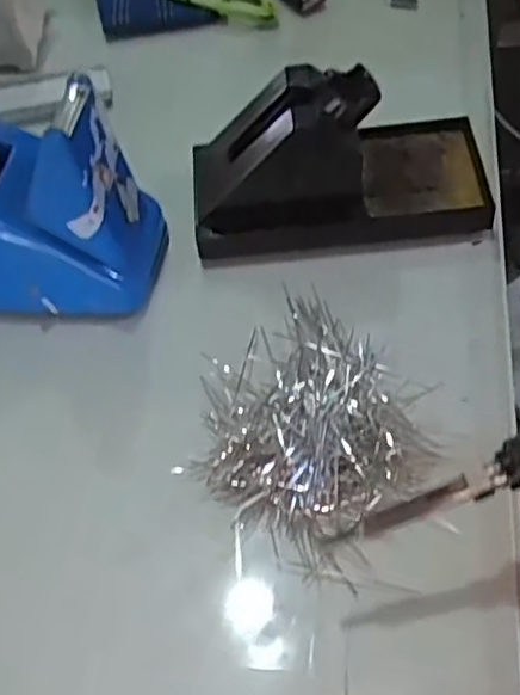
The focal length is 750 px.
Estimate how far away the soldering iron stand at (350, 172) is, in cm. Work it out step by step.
Edges: (192, 172), (476, 142)
True size ≈ 14.9 cm
Size in pixels = √((476 - 192)² + (172 - 142)²) = 286 px
Depth = focal length × true size / size in pixels = 750 × 14.9 / 286 = 39.1 cm
